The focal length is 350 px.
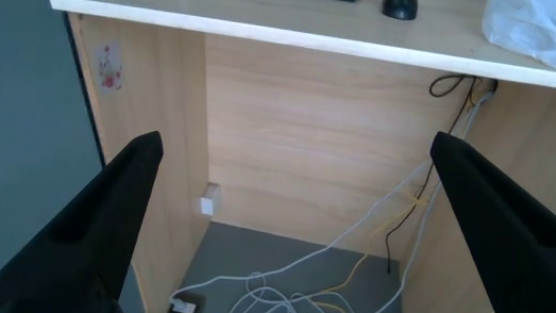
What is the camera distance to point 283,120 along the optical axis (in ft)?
3.323

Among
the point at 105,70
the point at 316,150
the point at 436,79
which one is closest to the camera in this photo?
the point at 105,70

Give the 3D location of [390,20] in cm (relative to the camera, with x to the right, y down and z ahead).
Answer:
(16.0, -19.5, 49.9)

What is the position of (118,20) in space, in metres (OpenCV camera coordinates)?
(-0.267, -0.224, 0.560)

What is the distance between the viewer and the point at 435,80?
874 millimetres

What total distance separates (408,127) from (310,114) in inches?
10.76

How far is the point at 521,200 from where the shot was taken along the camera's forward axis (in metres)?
0.094

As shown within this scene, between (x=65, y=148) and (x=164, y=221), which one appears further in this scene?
(x=65, y=148)

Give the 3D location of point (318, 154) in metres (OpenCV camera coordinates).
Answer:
(0.117, -0.003, 1.062)

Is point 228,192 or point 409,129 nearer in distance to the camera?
point 409,129

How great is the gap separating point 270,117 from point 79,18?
0.601 metres

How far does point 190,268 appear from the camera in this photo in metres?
1.165

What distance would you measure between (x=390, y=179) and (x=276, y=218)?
42.6 cm

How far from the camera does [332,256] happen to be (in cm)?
122.9

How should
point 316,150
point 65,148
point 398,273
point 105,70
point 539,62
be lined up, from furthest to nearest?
point 65,148
point 398,273
point 316,150
point 105,70
point 539,62

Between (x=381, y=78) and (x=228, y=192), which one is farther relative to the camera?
(x=228, y=192)

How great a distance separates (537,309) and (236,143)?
40.35 inches

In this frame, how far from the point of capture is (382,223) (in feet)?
3.839

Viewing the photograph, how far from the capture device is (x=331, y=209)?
117.5 centimetres

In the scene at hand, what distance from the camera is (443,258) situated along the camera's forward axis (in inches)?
36.04

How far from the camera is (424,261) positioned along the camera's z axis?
103.2 centimetres

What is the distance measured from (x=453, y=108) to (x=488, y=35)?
474 mm

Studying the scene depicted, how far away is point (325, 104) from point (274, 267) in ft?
1.951
